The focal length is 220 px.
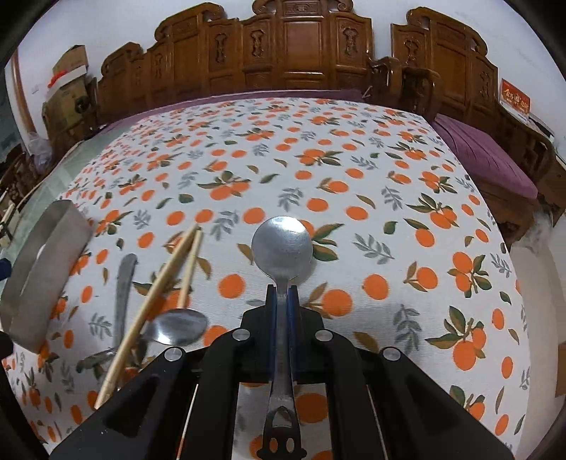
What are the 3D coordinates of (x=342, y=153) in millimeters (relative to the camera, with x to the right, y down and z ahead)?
(83, -117, 273)

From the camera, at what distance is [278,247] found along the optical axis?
0.154m

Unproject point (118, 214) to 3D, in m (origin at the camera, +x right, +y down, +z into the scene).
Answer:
(-0.219, -0.033, 0.231)

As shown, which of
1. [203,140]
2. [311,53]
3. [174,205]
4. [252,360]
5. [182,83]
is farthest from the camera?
[182,83]

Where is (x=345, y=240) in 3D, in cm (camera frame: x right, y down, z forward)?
(5.4, 0.2, 18.1)

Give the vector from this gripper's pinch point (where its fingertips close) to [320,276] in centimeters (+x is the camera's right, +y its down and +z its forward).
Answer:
(2.8, -0.8, 3.2)

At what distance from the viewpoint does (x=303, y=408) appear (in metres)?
0.103

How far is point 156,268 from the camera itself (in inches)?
6.88

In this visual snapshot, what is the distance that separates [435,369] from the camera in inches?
4.09

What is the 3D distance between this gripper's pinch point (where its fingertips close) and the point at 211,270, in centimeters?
7.3

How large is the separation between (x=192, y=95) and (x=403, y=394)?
147.8 centimetres

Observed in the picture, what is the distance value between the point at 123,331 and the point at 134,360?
0.029 meters

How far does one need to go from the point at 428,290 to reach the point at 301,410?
0.130 meters

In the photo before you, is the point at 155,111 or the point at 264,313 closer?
the point at 264,313

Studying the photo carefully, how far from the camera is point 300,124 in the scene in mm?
342

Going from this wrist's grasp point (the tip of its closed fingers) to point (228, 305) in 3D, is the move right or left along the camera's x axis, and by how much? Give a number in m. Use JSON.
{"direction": "left", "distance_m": 0.040}

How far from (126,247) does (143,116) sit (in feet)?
4.376

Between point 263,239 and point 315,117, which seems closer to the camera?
point 263,239

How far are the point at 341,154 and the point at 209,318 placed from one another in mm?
249

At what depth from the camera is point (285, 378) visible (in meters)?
0.078

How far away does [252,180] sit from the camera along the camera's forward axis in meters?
0.243

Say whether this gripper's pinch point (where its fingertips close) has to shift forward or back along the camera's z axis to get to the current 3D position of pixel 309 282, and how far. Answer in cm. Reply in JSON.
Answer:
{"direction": "forward", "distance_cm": 3.0}

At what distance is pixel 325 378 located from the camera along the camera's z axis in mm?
66

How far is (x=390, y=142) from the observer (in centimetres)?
29.6

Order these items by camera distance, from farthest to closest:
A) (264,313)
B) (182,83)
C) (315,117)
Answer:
(182,83) → (315,117) → (264,313)

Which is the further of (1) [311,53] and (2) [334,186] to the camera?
(1) [311,53]
